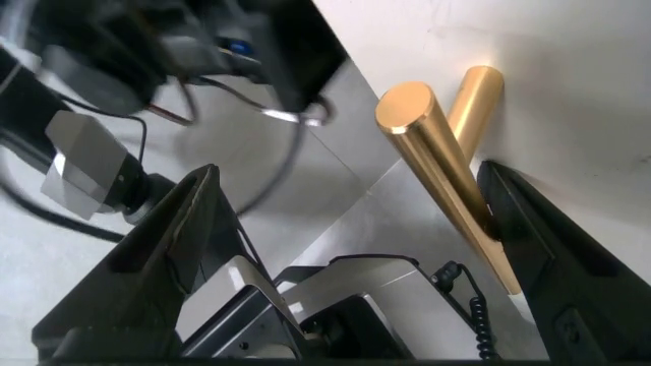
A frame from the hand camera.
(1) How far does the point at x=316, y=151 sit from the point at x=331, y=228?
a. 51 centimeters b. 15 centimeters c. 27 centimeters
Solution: c
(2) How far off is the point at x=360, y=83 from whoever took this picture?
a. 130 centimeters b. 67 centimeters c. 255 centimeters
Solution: b
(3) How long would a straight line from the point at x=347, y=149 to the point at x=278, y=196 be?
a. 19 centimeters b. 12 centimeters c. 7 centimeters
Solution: a
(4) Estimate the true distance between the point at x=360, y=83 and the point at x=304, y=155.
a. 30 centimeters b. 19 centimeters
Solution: b
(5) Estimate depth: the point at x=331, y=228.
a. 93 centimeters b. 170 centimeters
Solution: a
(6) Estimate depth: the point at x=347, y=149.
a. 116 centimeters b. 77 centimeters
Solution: b
